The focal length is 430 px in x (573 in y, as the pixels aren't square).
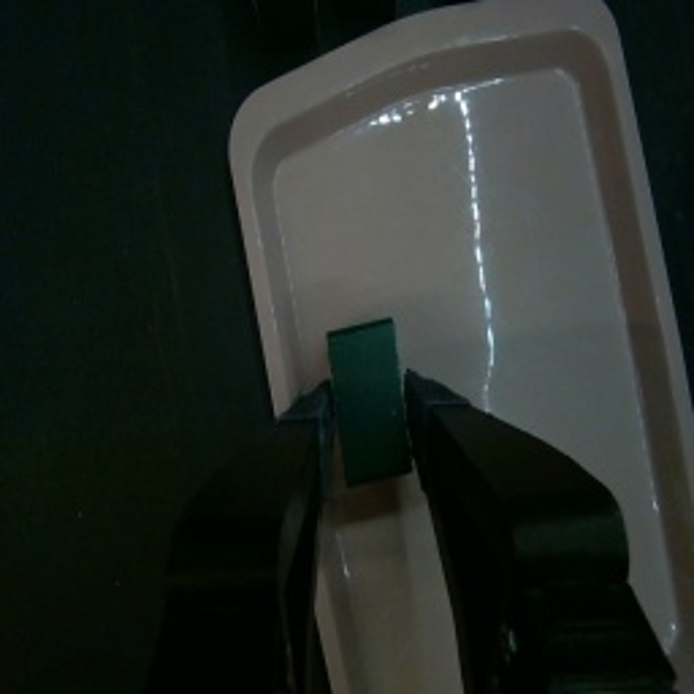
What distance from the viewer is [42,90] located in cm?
14.6

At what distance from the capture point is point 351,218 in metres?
0.151

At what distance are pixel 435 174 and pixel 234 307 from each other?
79 mm

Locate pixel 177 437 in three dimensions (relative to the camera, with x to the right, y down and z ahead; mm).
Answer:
(-59, 24, 145)

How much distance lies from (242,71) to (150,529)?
123 millimetres

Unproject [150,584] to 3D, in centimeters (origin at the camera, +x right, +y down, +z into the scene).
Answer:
(-6.8, 6.1, 14.4)

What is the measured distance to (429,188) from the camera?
0.152 m

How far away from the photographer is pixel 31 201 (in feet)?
0.476

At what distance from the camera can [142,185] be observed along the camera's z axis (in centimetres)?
14.7

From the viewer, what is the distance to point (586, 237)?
0.510 feet

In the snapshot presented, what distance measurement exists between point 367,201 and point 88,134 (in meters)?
0.099

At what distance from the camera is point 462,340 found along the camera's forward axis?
152mm

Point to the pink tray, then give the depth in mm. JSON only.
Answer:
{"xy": [540, 245], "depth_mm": 154}

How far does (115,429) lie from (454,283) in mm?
124

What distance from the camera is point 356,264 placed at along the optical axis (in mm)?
150
